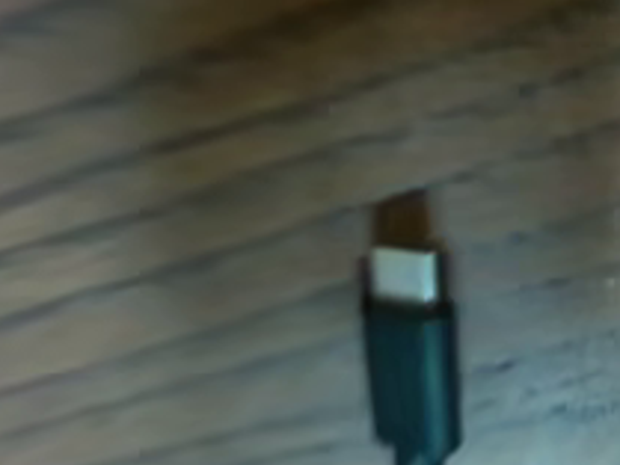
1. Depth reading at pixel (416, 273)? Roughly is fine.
The z-distance from the camera to pixel (416, 273) is 12 centimeters.
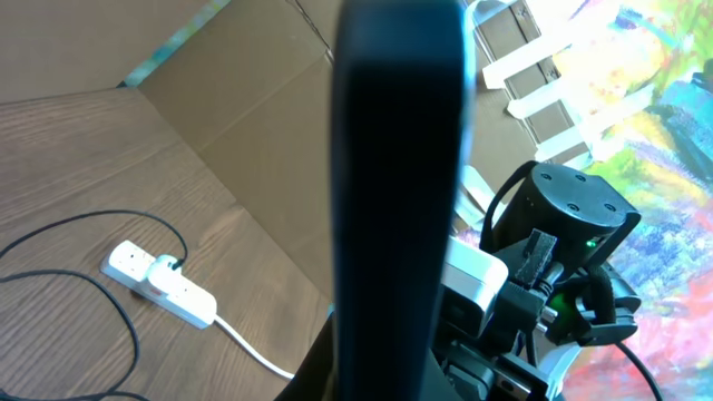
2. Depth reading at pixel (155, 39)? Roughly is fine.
The z-distance from the camera to pixel (155, 39) is 76 centimeters.
